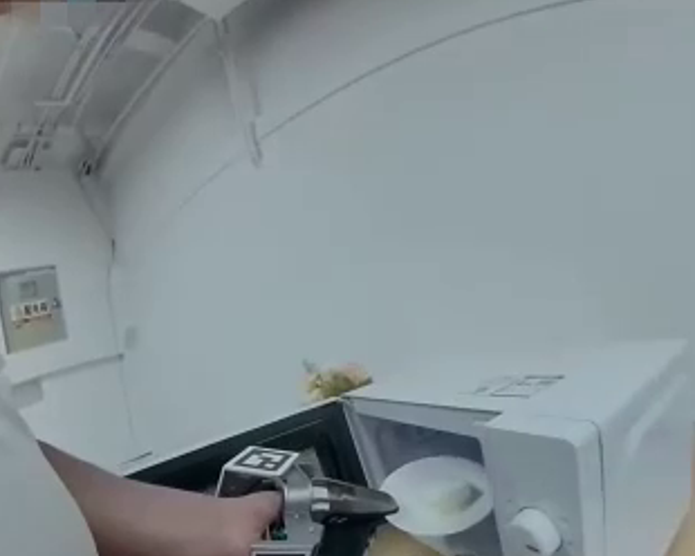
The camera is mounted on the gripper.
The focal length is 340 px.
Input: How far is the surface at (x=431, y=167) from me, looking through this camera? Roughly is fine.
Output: ~1.2 m
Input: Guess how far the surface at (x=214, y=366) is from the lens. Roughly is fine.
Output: ~1.8 m
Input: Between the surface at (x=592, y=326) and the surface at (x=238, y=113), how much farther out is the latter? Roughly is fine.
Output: ~0.9 m
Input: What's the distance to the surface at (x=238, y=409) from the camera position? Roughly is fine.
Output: ~1.7 m
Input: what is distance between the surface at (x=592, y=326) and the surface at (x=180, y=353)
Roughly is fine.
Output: ~2.1 m
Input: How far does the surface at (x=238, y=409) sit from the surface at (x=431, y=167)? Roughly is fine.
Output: ~1.5 m
